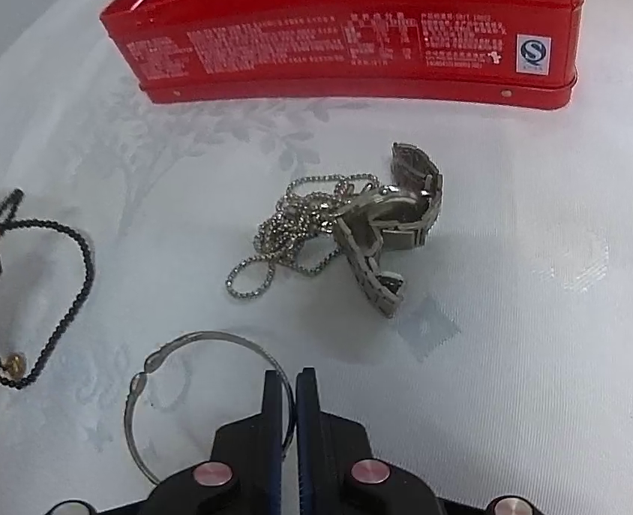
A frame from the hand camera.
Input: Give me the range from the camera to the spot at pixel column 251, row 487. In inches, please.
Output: Approx. 3.1 inches
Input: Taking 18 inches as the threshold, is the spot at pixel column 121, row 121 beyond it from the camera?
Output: No
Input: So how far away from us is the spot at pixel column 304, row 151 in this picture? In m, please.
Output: Approx. 0.209 meters
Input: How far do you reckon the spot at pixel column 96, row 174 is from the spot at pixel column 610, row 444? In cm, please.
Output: Approx. 27.6 centimeters
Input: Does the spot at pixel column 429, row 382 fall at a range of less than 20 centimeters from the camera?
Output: Yes
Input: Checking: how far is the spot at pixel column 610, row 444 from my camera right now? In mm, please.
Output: Approx. 113 millimeters
